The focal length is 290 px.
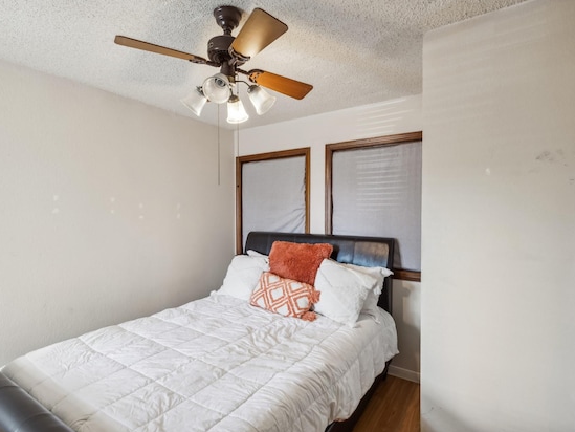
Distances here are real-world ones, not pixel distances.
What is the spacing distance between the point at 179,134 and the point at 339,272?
2.07 metres

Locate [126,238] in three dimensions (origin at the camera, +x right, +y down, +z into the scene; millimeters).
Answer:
(-1382, 193, 2535)

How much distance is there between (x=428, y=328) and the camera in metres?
1.52

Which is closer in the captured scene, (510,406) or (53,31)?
(510,406)

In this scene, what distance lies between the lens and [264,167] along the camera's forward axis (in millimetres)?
3409

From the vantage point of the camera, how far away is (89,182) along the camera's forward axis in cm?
229

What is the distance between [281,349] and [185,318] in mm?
842

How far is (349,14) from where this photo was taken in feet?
4.68

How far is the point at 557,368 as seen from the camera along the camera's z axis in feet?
4.01

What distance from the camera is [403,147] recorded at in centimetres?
253

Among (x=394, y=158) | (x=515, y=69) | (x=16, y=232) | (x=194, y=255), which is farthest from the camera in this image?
(x=194, y=255)

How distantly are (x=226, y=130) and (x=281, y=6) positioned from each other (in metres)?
2.26

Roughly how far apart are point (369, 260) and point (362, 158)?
0.94m

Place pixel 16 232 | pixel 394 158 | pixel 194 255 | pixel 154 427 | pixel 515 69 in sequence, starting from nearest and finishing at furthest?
pixel 154 427, pixel 515 69, pixel 16 232, pixel 394 158, pixel 194 255

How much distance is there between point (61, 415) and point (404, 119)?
9.28 ft

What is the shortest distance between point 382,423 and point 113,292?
227 centimetres

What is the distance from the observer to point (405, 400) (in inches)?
88.4

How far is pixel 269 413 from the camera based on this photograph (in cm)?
117

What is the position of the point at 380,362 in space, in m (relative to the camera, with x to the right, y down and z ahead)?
(0.65, 1.02, 2.05)

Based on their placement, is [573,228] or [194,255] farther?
[194,255]

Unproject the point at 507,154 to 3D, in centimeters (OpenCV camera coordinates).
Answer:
(99, -28, 132)

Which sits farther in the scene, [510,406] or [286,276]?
[286,276]

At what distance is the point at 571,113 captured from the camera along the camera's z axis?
3.93ft
